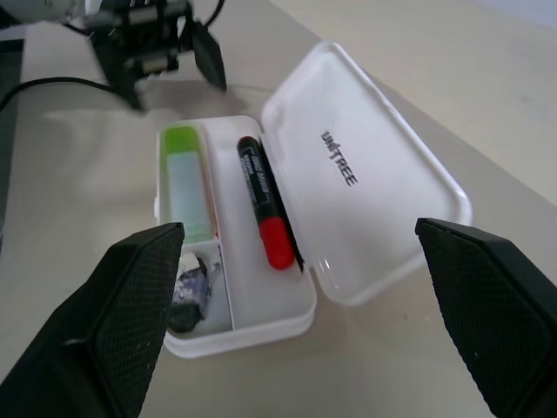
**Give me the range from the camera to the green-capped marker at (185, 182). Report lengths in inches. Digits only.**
10.1

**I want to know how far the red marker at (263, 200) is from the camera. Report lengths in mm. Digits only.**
239

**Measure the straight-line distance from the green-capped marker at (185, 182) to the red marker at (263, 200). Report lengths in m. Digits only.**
0.062

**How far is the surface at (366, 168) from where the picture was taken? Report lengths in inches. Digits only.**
7.7

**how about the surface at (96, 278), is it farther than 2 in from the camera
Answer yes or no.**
yes

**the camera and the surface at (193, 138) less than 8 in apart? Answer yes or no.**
no

